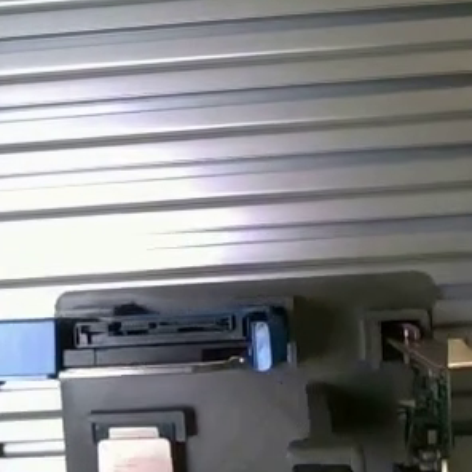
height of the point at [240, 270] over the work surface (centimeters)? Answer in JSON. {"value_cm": 0.0}
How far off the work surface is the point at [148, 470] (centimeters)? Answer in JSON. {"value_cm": 2.1}
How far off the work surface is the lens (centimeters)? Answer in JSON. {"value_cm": 36.4}
